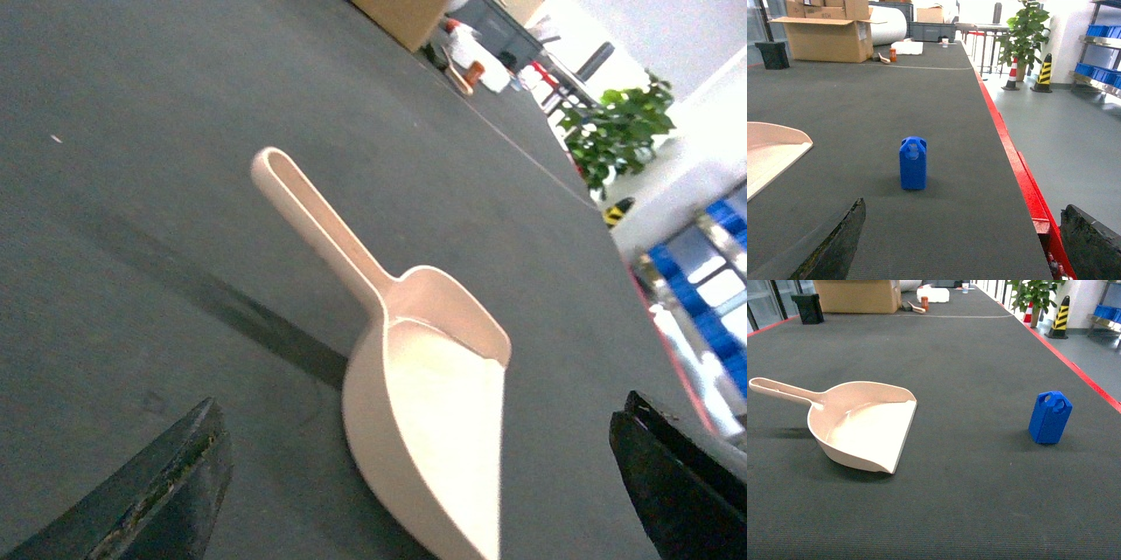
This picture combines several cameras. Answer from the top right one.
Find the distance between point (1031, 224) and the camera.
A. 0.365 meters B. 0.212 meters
A.
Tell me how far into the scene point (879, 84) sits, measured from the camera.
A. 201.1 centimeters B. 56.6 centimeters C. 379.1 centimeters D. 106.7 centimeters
D.
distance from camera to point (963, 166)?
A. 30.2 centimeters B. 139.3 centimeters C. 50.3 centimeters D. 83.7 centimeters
C.
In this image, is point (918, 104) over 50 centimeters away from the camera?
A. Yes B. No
A.
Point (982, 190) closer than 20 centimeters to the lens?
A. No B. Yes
A.
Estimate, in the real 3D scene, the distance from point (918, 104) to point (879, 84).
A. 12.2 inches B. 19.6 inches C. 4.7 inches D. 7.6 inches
A.
